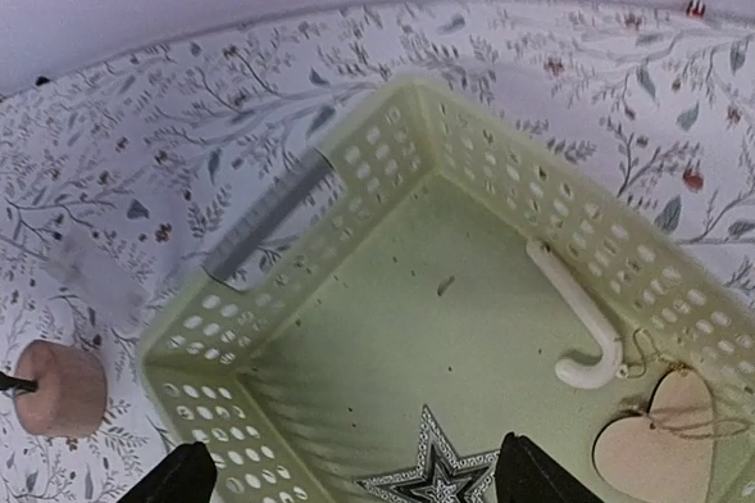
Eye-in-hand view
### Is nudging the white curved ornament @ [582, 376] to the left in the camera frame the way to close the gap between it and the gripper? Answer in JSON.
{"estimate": "yes"}

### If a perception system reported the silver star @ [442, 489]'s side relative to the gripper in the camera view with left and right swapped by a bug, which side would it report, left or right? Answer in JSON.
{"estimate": "left"}

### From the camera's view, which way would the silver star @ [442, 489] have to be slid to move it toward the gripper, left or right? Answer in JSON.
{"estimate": "left"}

